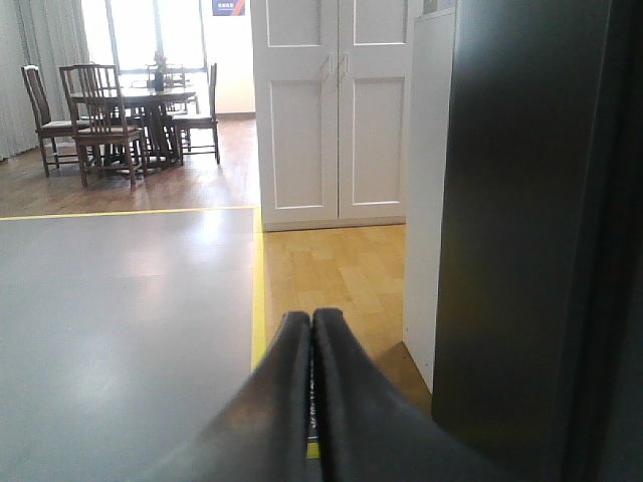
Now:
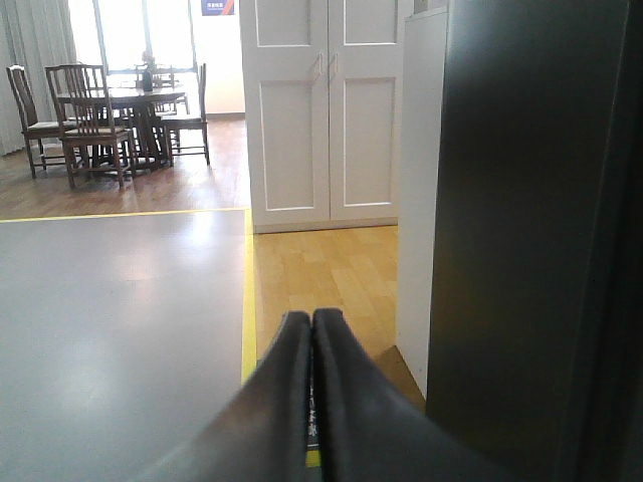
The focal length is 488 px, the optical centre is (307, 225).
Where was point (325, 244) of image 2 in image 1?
[333, 242]
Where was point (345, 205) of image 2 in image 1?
[353, 204]
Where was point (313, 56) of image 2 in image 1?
[323, 56]
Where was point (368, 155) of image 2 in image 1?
[377, 154]
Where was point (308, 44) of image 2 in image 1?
[318, 44]
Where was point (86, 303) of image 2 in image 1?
[99, 299]
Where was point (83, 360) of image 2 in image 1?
[96, 354]
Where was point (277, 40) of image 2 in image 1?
[288, 40]
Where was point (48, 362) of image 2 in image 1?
[62, 355]
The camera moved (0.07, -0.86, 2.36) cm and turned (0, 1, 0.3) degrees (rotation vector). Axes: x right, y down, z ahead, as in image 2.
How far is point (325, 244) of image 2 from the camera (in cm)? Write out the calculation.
Same point in image 1: (333, 242)
Lens distortion: small
With the camera's turn undone = (333, 242) rotated by (0, -1, -0.3) degrees = (325, 242)
Shift in y = 242 − 244 = -2 px, too small to triangulate
Estimated depth ≈ 255.8 cm
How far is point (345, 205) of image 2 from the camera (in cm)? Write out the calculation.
Same point in image 1: (353, 204)
Lens distortion: small
With the camera's turn undone = (353, 204) rotated by (0, -1, -0.3) degrees = (344, 204)
Shift in x = 344 − 345 = -1 px, too small to triangulate
Estimated depth ≈ 270.9 cm
